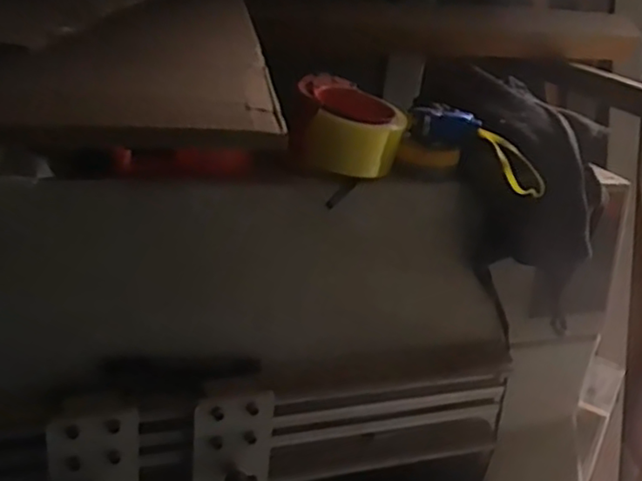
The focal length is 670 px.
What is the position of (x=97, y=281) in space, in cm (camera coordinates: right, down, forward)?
(-20.0, 3.7, 61.3)

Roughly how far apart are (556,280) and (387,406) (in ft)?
0.742

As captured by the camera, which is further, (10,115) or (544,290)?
(544,290)

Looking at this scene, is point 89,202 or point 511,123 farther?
point 511,123

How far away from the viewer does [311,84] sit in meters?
0.652

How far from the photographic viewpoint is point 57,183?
22.28 inches

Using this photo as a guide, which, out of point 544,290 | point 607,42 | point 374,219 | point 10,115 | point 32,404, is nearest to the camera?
point 10,115

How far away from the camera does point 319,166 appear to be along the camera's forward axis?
61.1 cm

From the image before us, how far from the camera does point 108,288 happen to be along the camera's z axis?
2.053 feet

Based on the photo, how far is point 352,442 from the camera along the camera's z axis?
713mm

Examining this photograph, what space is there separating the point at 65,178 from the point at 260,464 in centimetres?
30.7

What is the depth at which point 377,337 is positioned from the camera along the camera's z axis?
26.87 inches

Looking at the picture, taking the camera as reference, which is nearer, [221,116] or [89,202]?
[221,116]

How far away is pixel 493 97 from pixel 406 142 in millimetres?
134

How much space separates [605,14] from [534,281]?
1.506 feet

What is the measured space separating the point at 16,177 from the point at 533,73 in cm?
106.1

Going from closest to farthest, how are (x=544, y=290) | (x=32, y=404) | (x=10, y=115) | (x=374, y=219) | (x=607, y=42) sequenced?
(x=10, y=115), (x=32, y=404), (x=374, y=219), (x=544, y=290), (x=607, y=42)

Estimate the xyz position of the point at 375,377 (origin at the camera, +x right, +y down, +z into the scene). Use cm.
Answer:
(5.7, 14.1, 68.8)

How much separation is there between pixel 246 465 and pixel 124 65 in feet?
1.200

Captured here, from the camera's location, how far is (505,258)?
70.2cm

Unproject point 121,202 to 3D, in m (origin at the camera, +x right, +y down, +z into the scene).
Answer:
(-0.175, -0.033, 0.599)

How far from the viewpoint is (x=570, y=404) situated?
2.761 ft

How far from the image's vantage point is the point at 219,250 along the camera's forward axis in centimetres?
59.3
